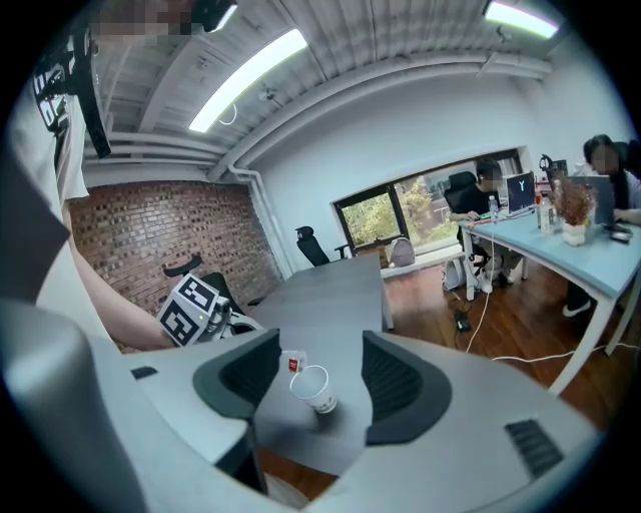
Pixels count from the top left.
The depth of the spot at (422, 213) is one hundred ninety-five centimetres.
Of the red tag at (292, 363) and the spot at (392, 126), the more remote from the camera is the spot at (392, 126).
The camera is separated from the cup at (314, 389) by twenty-five centimetres.
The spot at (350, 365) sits thirty-two centimetres from the camera.
